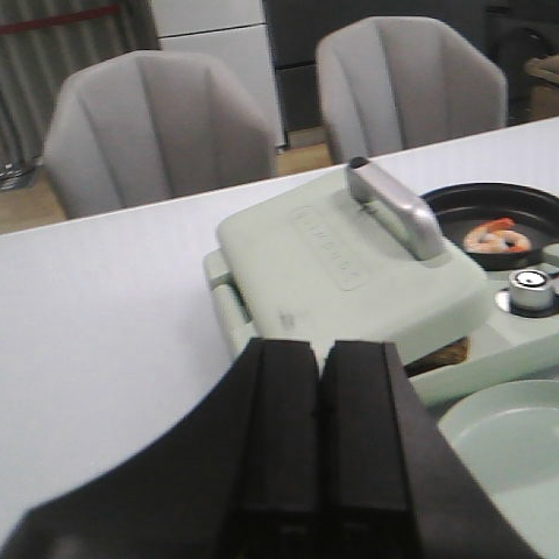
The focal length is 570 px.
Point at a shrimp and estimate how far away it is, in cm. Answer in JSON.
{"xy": [492, 235], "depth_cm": 55.6}
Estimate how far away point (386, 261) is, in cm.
43.4
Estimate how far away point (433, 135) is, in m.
1.479
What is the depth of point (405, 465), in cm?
7.7
